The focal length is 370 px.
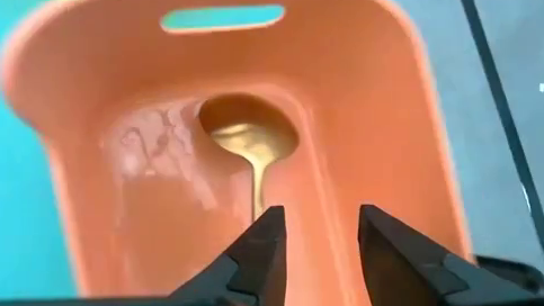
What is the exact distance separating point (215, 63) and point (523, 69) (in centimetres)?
177.5

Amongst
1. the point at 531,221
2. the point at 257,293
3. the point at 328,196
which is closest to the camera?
the point at 257,293

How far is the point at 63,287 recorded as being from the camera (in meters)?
0.163

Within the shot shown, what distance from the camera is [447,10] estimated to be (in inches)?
56.40

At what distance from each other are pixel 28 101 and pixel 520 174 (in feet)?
5.642

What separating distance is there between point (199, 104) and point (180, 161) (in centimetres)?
3.0

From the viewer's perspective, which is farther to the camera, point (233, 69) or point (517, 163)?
point (517, 163)

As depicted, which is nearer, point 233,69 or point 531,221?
point 233,69

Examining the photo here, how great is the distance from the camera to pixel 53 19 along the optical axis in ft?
0.349

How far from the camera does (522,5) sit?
1.584 m

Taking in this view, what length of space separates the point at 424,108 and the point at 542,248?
170.5cm

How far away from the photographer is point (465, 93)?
1.402 meters

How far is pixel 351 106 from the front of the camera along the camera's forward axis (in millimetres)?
181

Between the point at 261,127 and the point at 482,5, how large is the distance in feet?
5.530

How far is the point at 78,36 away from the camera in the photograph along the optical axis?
4.66 inches

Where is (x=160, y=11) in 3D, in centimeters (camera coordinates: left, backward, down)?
(3.7, -12.7, -4.8)

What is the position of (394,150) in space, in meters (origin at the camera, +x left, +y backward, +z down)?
(-0.055, -0.162, -0.001)

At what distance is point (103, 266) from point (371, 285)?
11.1 centimetres

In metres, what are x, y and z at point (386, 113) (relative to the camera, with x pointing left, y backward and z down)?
(-0.051, -0.162, -0.018)

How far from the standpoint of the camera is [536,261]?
1.411m

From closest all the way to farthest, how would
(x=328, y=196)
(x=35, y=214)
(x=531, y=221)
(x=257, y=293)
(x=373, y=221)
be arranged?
(x=257, y=293) → (x=373, y=221) → (x=35, y=214) → (x=328, y=196) → (x=531, y=221)

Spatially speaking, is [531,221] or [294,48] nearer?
[294,48]

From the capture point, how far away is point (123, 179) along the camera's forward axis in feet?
0.567
